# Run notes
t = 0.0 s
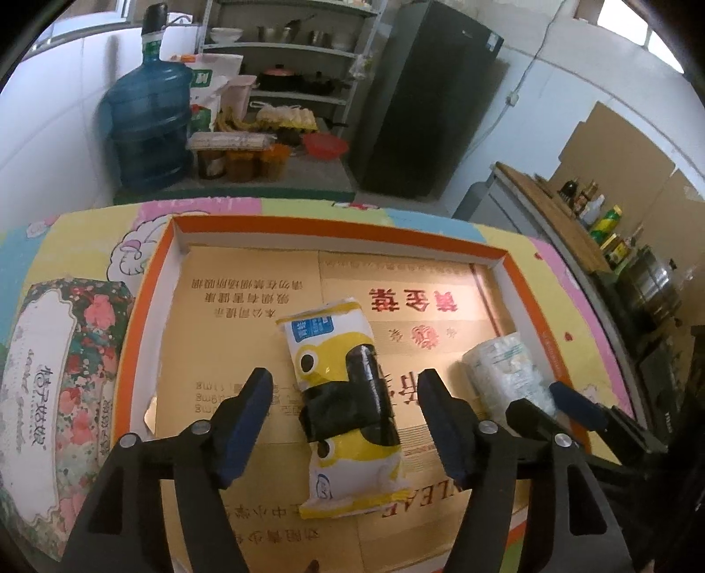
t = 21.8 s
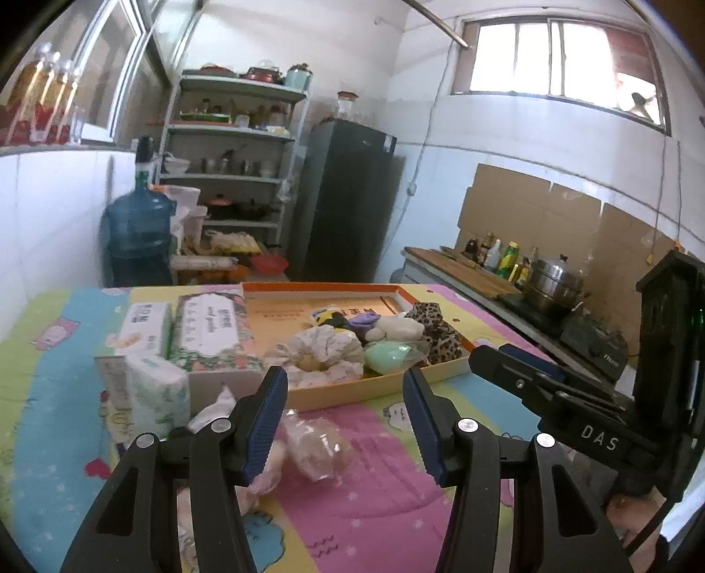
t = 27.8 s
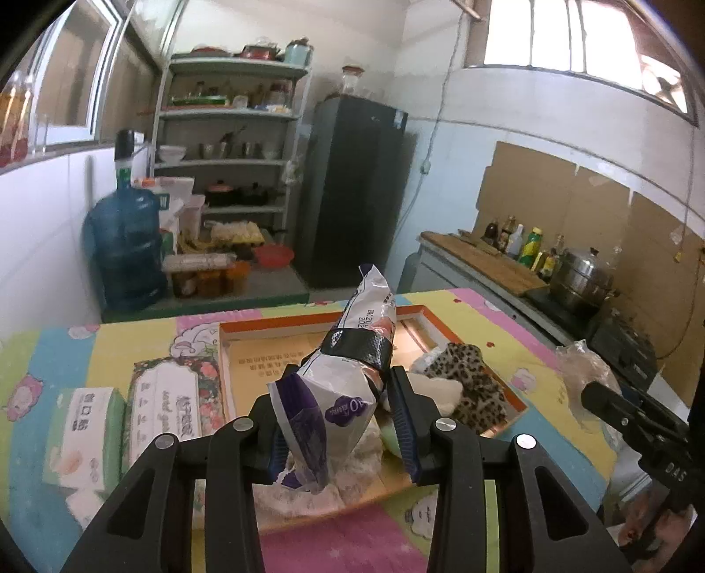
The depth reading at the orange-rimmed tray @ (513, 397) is 0.267m.
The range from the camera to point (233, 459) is 0.061m.
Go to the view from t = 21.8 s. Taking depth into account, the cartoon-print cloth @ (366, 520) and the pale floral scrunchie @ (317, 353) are 0.171m apart.
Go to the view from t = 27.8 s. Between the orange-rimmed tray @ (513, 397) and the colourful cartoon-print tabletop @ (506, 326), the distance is 0.250m.
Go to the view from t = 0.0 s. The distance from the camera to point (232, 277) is 0.174m.
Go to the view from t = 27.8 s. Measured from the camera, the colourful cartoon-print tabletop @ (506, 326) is 0.477m away.
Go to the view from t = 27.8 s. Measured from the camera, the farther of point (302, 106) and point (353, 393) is point (302, 106).
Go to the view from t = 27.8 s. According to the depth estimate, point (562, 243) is 1.043m from the camera.
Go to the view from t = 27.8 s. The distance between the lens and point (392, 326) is 0.135m.
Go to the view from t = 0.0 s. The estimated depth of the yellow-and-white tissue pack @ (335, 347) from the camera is 0.130m.
